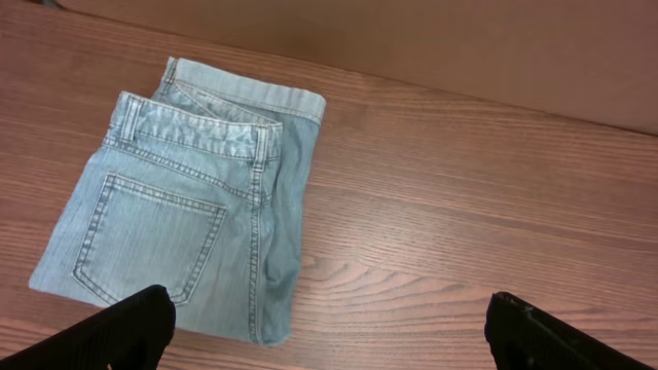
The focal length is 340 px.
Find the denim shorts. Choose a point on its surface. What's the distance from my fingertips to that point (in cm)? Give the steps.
Where the fingertips would meet: pixel (327, 304), depth ~ 9.5 cm
Denim shorts: pixel (181, 217), depth ~ 36.1 cm
Ahead = object depth - fingertip depth = 36.1 - 9.5 = 26.6 cm
Right of the fingertips ~ -16.0 cm
Down from the fingertips ~ 0.0 cm
Straight-line distance = sqrt(ahead**2 + right**2 + down**2) = sqrt(26.6**2 + (-16.0)**2 + 0.0**2) = 31.0 cm
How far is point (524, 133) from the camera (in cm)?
46.5
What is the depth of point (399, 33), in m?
0.356
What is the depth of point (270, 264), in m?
0.369
